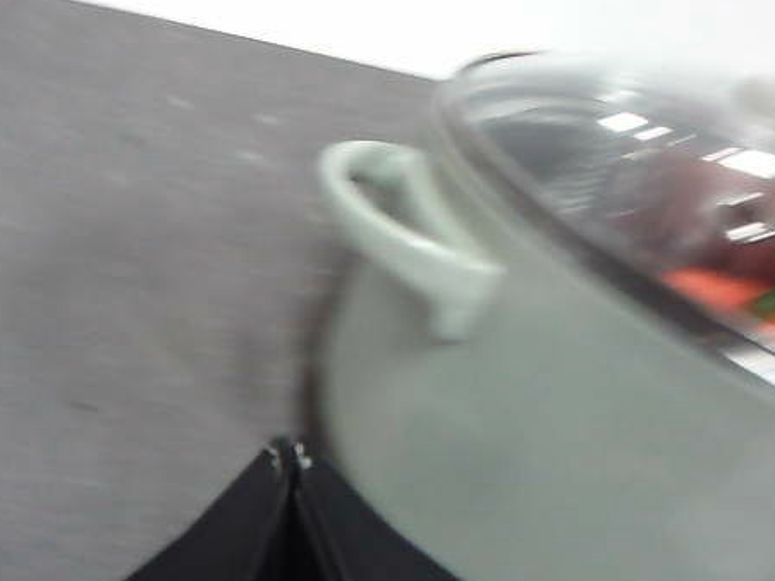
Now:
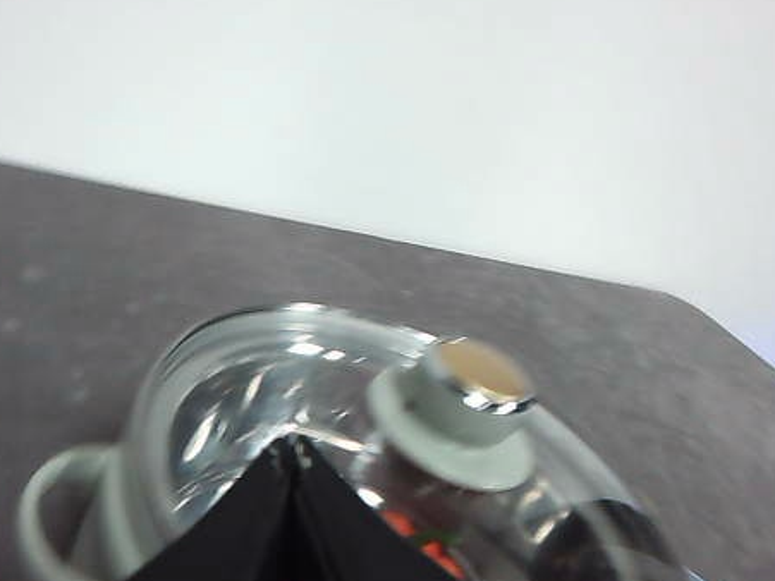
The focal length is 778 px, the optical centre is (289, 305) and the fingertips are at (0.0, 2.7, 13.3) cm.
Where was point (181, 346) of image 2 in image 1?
[463, 79]
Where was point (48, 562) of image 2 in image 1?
[380, 218]
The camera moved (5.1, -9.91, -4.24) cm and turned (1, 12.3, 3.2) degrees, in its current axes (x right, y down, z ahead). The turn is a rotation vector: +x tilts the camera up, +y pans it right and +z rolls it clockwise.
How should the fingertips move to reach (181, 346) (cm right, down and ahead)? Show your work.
Match in image 1: (463, 79)
Lens distortion: small
Without the rotation = (463, 79) rotated by (-1, -12.3, -3.2) degrees = (281, 94)
Shift in y = 94 − 346 = -252 px
Pixels from centre = 94 − 305 = -211 px
Depth = (focal length × move down − pixels from centre × move ahead) / shift = (778 × (-9.91) − (-211) × (-4.24)) / (-252) = (-7709.98 − 894.64) / (-252) = -8604.62 / (-252) = 34.1 cm
Right of the camera = (x − centre x) × depth / focal length = (181 − 289) × 34.1 / 778 = -4.7 cm
Down from the camera = (y − centre y) × depth / focal length = (346 − 305) × 34.1 / 778 = 1.8 cm
Offset = (right, down, depth) − fingertips = (-4.7, 1.8, 34.1) − (0.0, 2.7, 13.3) = (-4.7, -0.9, 20.8) cm
Between the fingers? no
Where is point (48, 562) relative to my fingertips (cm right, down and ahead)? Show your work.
Match in image 1: (380, 218)
Lens distortion: small
Without the rotation = (380, 218) rotated by (-1, -12.3, -3.2) degrees = (208, 232)
Shift in y = 232 − 562 = -330 px
Pixels from centre = 232 − 305 = -73 px
Depth = (focal length × move down − pixels from centre × move ahead) / shift = (778 × (-9.91) − (-73) × (-4.24)) / (-330) = (-7709.98 − 309.52) / (-330) = -8019.5 / (-330) = 24.3 cm
Right of the camera = (x − centre x) × depth / focal length = (48 − 289) × 24.3 / 778 = -7.5 cm
Down from the camera = (y − centre y) × depth / focal length = (562 − 305) × 24.3 / 778 = 8.0 cm
Offset = (right, down, depth) − fingertips = (-7.5, 8.0, 24.3) − (0.0, 2.7, 13.3) = (-7.5, 5.3, 11.0) cm
Between the fingers? no
